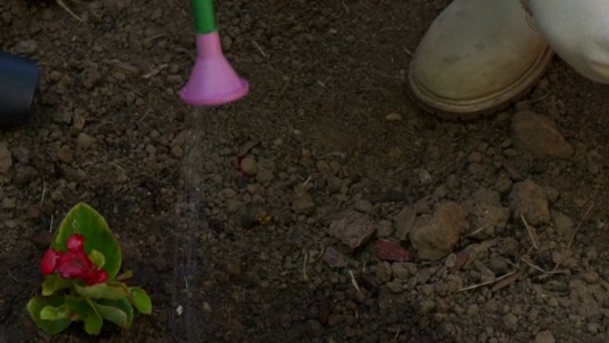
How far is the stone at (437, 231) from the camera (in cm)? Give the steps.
Endpoints: (412, 250), (466, 211)
Actual size ≈ 9.1 cm
Size in pixels = √((466 − 412)² + (250 − 211)²) = 67 px
Focal length ≈ 1400 px
Depth = focal length × actual size / size in pixels = 1400 × 9.1 / 67 = 190.1 cm
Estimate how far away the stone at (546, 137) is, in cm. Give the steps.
Endpoints: (511, 118), (571, 155)
Actual size ≈ 10.4 cm
Size in pixels = √((571 − 511)² + (155 − 118)²) = 70 px
Depth = focal length × actual size / size in pixels = 1400 × 10.4 / 70 = 208.0 cm
